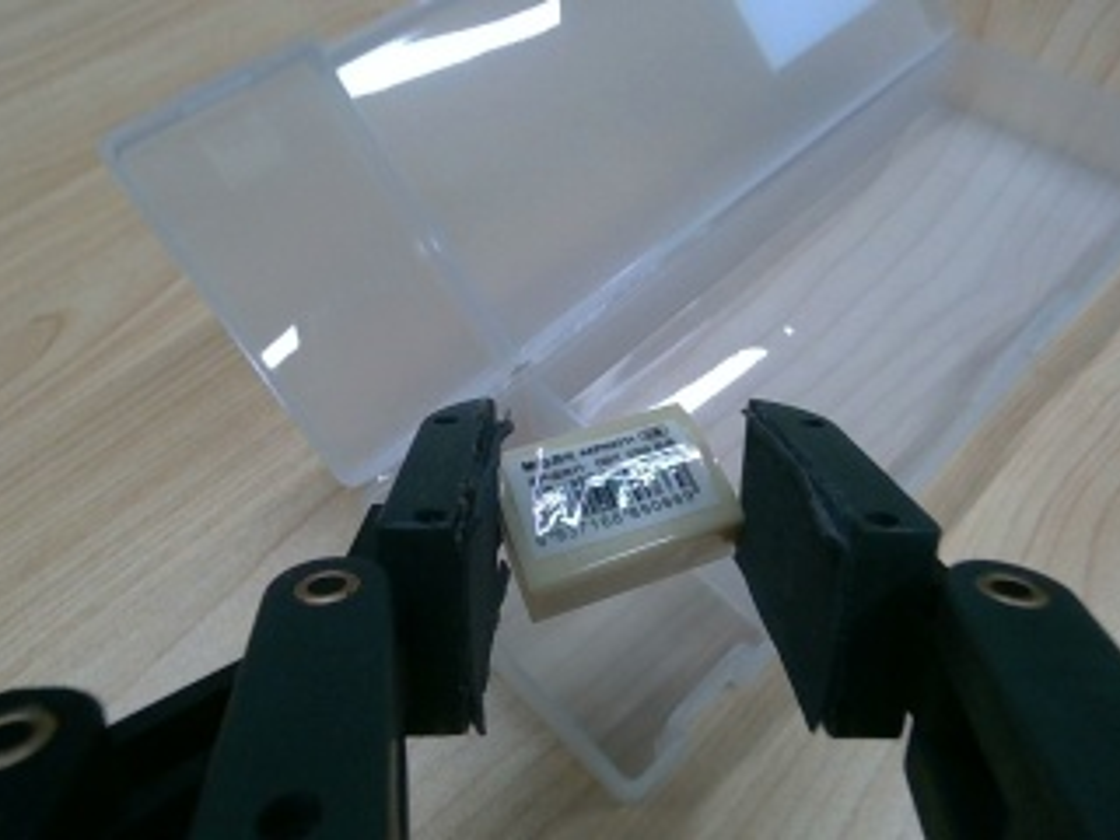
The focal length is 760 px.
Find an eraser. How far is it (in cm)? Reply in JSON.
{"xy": [621, 505], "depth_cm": 9.5}
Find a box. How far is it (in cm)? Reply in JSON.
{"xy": [586, 208], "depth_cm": 16.5}
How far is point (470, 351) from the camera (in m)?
0.15
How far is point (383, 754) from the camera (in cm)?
5.3
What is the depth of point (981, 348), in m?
0.18
